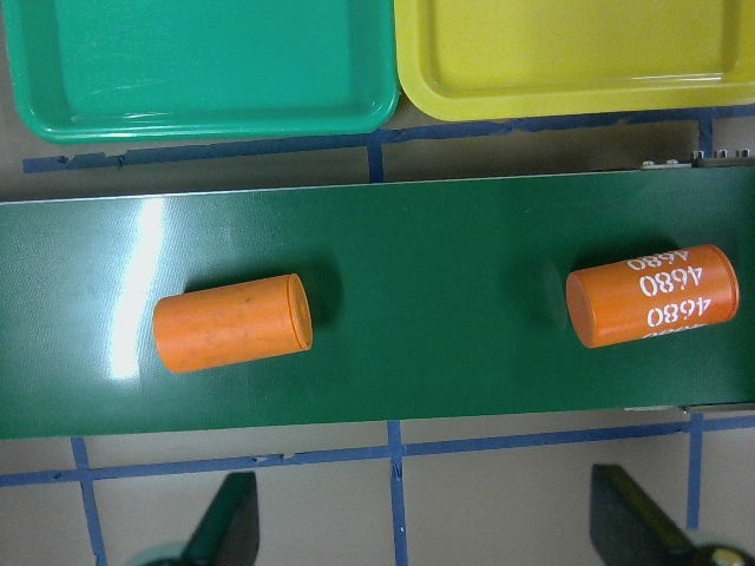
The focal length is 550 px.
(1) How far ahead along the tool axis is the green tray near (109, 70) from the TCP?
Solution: around 23.2cm
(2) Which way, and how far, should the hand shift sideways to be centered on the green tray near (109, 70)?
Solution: left by 19.9cm
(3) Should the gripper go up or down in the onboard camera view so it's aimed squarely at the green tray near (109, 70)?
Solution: up
